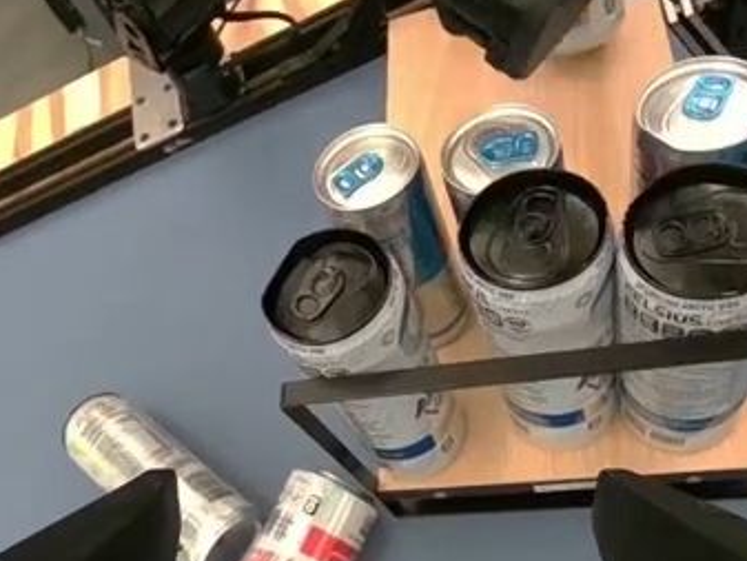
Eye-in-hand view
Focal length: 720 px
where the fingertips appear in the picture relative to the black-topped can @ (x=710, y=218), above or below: below
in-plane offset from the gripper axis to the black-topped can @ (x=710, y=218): 0.122 meters to the right, 0.022 meters up
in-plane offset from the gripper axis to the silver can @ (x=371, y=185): 0.012 meters to the right, 0.024 meters up
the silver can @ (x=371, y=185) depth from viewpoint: 0.331 meters
